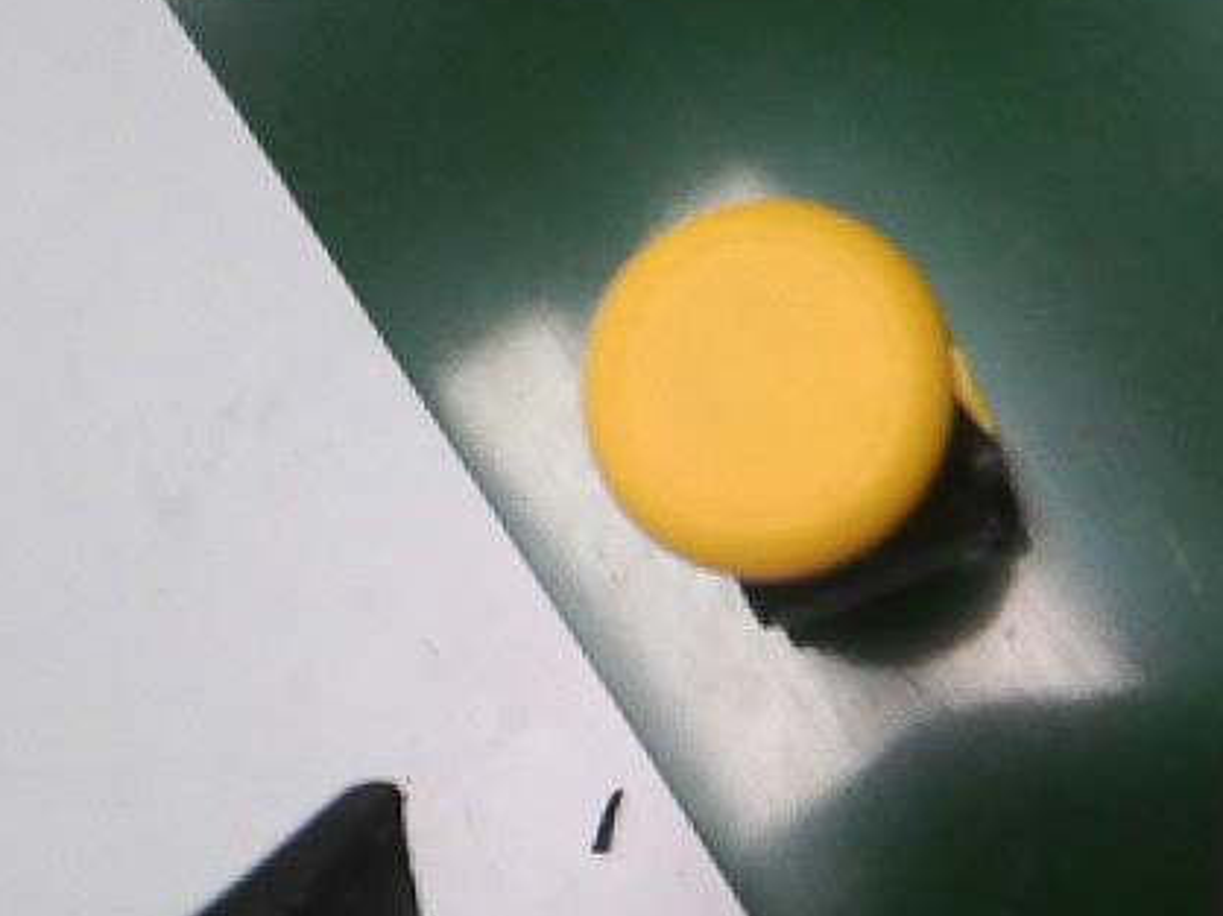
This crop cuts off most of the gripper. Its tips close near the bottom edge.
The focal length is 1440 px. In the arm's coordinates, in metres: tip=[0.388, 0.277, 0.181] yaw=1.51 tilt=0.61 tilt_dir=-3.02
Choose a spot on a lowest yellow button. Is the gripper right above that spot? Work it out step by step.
Lowest yellow button: pixel (770, 408)
Where the gripper would land: (918, 857)
Offset right in the image ≈ -0.003 m
Offset up in the image ≈ 0.036 m
Image right, in the arm's axes = (cos(yaw), sin(yaw)) = (cos(1.51), sin(1.51)) = (0.061, 0.998)
Image up, in the arm's axes = (-sin(yaw), cos(yaw)) = (-0.998, 0.061)
Move = offset right · image right + offset up · image up = -0.003 · (0.061, 0.998) + 0.036 · (-0.998, 0.061) = (-0.036, -0.001) m
New position = tip + move = (0.388, 0.277) + (-0.036, -0.001) = (0.352, 0.276) m
Length of the move = √((-0.036)² + (-0.001)²) = 0.036 m
Lined up (within 0.02 m)? 0.036 ≥ 0.02, so no
